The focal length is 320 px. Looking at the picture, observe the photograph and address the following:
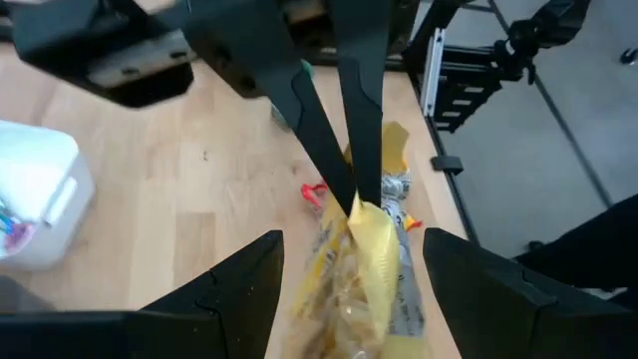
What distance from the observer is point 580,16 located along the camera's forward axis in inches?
22.41

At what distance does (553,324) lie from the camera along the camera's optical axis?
0.054m

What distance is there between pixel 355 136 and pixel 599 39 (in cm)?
378.7

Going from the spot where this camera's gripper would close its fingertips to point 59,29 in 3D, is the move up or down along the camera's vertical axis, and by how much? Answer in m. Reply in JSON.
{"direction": "up", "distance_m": 0.065}

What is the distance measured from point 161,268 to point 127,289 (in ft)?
0.133

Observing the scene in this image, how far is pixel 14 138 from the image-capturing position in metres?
0.346

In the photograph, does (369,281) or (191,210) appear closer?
(369,281)

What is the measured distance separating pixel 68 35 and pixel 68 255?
1.188ft

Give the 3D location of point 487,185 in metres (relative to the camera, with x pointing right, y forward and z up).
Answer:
(0.887, 1.715, -0.017)

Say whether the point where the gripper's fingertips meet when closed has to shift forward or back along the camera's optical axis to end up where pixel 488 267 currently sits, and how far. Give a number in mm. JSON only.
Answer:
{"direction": "back", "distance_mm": 35}

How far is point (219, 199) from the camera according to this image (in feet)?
1.429

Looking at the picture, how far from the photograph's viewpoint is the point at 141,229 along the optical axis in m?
0.394

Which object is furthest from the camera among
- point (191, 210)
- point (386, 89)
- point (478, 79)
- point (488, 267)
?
point (478, 79)

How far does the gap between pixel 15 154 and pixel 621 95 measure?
134.04 inches

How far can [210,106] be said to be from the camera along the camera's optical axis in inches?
19.85

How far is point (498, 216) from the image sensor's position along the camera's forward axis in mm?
1631

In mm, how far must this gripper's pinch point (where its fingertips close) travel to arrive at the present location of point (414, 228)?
392

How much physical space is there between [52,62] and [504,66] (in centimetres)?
79.5

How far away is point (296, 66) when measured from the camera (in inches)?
4.10

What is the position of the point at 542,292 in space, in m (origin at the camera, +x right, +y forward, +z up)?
(0.043, 0.062, -0.021)

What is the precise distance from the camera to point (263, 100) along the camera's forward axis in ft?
1.746

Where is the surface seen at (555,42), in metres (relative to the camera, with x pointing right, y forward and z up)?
(0.449, 0.612, 0.269)

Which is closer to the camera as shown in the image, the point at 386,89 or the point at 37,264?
the point at 37,264

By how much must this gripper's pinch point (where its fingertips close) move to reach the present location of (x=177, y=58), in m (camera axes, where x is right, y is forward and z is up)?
(-0.067, 0.018, 0.069)

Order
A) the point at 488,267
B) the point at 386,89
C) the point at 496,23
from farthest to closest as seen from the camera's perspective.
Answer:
1. the point at 496,23
2. the point at 386,89
3. the point at 488,267

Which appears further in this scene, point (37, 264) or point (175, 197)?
point (175, 197)

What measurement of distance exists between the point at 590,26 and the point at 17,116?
12.849 feet
